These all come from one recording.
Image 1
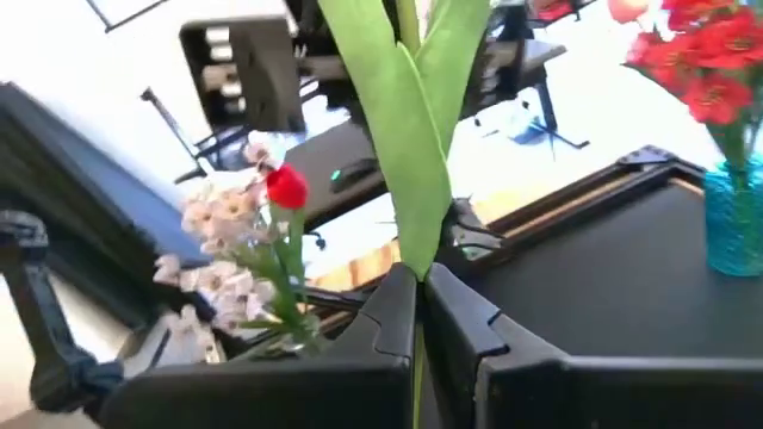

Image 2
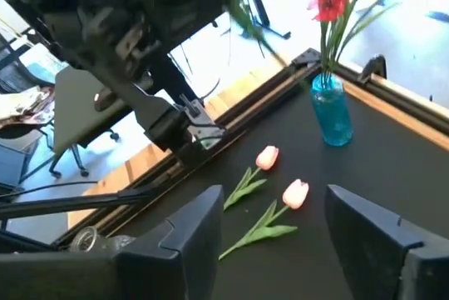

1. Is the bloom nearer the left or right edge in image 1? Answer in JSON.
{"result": "right"}
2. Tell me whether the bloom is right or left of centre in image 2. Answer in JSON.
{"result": "right"}
